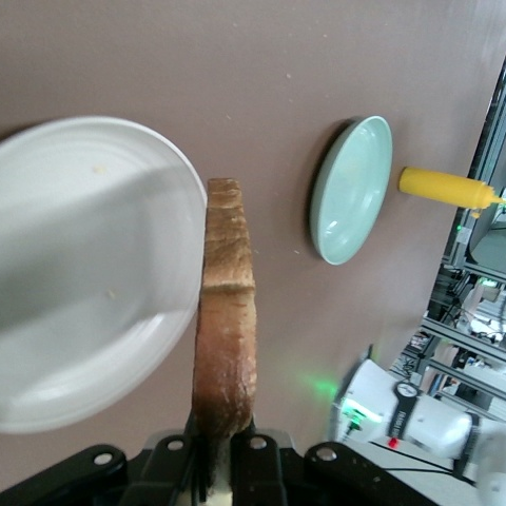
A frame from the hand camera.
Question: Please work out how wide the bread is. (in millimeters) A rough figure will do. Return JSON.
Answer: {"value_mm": 18}

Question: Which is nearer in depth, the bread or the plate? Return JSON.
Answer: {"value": "bread"}

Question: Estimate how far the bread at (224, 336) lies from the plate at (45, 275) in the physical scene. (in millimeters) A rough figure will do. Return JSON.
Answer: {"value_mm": 171}

